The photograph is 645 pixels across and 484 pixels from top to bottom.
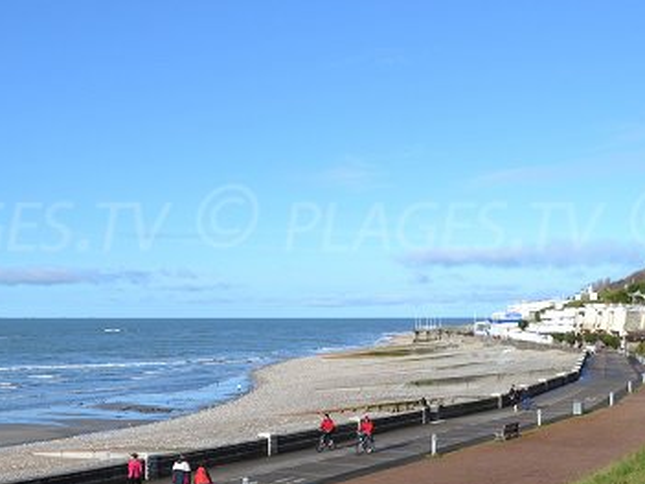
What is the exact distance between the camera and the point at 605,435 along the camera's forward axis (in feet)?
110

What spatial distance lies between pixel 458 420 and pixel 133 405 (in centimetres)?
3360

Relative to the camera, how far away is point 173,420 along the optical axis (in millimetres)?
56241

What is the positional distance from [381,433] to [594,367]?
4770 centimetres

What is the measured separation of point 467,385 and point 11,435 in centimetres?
3594

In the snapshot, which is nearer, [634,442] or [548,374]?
[634,442]

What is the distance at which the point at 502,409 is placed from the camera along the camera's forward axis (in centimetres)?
4567

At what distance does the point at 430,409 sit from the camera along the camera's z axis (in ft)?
130

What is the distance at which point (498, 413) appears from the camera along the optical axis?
44122 mm

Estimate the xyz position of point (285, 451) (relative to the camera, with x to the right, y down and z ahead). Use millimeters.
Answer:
(-1191, 6773, 30449)

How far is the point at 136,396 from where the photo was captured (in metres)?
75.8

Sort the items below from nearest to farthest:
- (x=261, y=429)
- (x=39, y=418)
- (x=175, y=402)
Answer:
(x=261, y=429)
(x=39, y=418)
(x=175, y=402)

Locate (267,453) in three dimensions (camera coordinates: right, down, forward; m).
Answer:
(-1.73, 6.64, 29.57)

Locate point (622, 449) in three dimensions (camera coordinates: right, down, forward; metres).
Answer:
(9.05, 6.30, 29.00)

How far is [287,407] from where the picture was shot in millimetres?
60584

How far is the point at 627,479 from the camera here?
14.6m

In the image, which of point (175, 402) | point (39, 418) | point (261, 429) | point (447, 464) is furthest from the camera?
point (175, 402)

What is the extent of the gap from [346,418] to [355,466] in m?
21.9

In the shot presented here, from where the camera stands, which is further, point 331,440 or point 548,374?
point 548,374

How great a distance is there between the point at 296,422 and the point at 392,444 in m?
17.4

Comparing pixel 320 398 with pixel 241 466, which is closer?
pixel 241 466

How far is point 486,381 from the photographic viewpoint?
250ft

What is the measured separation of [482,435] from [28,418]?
117 feet
